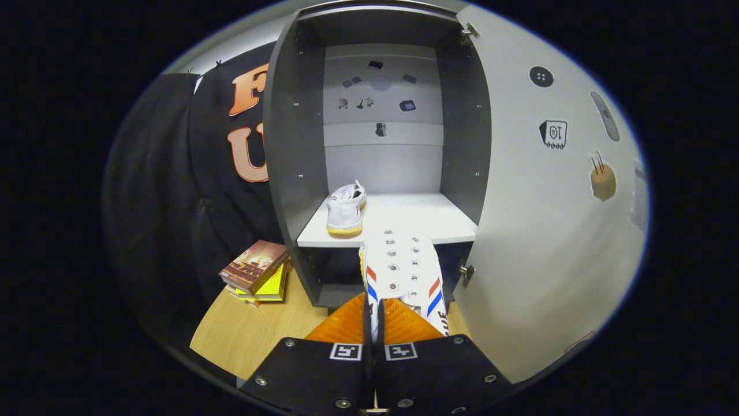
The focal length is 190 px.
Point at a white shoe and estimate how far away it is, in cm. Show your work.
Location: (347, 200)
Edges: (328, 208), (361, 208)
Size in the image = 361 − 328 = 33 px
Real size ≈ 6.1 cm
Distance from the camera = focal length × real size / size in the image = 190 × 6.1 / 33 = 35.1 cm
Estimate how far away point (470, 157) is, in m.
0.35
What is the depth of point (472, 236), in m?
0.33
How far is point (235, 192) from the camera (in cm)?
65.4
